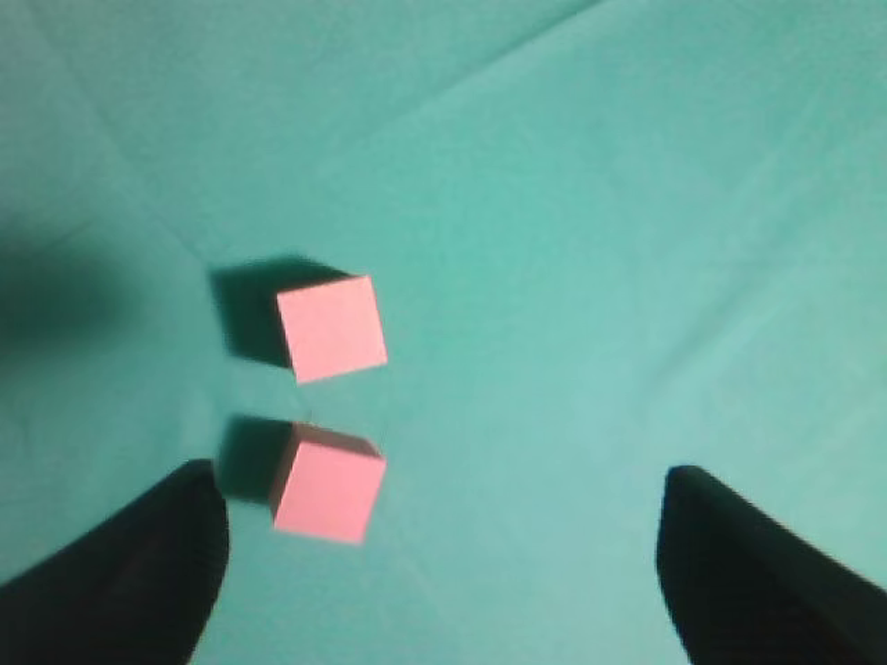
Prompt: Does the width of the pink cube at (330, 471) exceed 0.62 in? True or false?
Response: True.

